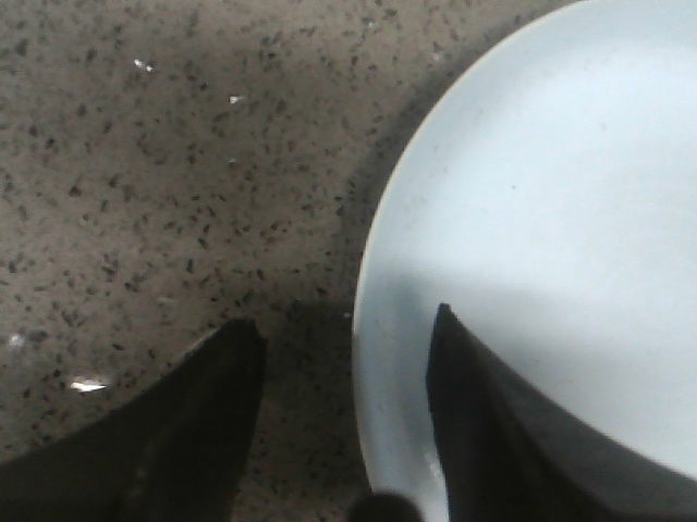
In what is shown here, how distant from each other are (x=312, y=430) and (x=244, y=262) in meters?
0.04

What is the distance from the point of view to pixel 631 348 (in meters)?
0.15

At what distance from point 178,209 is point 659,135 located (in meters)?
0.14

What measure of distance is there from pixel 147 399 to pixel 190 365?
0.50 inches

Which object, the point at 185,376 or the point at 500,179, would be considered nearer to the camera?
the point at 185,376

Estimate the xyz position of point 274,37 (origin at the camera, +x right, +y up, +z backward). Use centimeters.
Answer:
(-2.0, 5.3, -14.2)

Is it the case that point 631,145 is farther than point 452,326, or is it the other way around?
point 631,145

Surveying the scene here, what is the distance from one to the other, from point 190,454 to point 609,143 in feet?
0.45

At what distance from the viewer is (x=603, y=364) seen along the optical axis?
0.15 m

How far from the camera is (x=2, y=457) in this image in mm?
122

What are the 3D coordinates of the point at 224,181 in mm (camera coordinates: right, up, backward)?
(-32, 14, -136)

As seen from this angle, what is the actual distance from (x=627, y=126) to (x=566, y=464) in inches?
4.72

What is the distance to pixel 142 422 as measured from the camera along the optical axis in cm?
7.7

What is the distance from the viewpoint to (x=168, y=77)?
0.448 ft

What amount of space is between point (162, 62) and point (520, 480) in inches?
4.82

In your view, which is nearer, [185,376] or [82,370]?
[185,376]

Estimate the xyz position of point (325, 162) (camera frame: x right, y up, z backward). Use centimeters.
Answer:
(-0.6, 2.0, -14.1)

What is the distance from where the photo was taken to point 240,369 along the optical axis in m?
0.11

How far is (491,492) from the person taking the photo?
0.282 ft

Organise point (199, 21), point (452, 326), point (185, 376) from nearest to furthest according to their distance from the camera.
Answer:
point (185, 376), point (452, 326), point (199, 21)

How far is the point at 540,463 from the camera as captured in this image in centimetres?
7.2

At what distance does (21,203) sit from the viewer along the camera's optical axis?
128mm

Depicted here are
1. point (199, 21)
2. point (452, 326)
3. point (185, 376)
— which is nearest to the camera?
point (185, 376)
